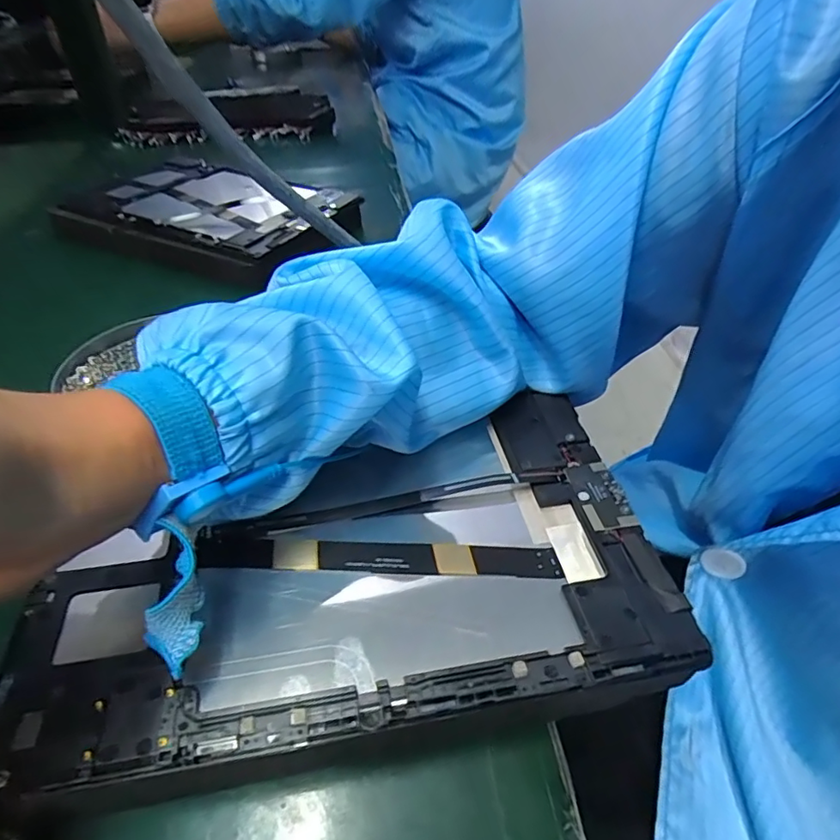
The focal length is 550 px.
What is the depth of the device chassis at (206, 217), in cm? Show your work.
Opposite edges: (49, 213), (362, 197)
Real size ≈ 28.6 cm
Apparent size = √((362 - 49)² + (213 - 197)²) = 313 px
Depth = focal length × real size / apparent size = 550 × 28.6 / 313 = 50.3 cm
